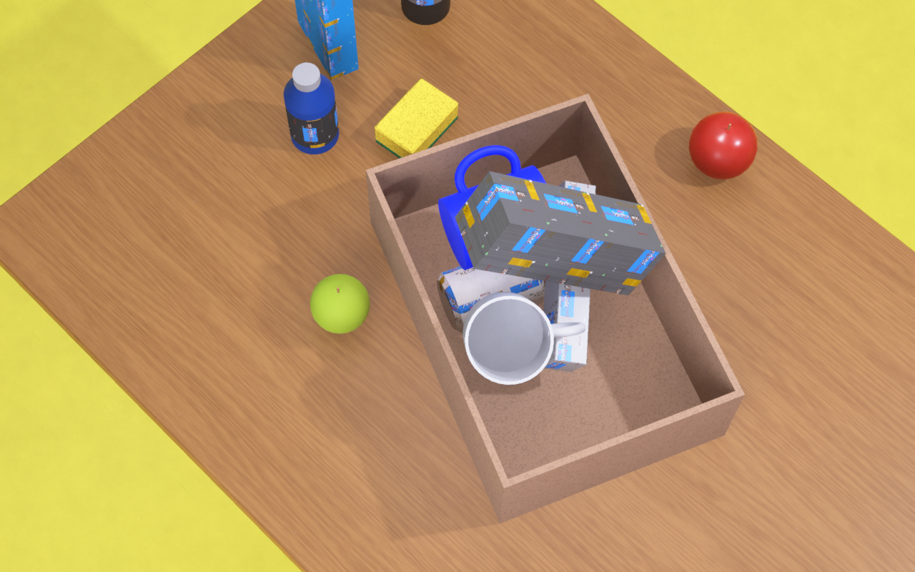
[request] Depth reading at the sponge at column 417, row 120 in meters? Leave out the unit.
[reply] 1.72
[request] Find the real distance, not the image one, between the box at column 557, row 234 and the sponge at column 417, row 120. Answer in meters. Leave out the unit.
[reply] 0.34
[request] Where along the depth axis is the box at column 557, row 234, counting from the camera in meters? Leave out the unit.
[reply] 1.45
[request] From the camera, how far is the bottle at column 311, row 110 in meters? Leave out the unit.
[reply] 1.66
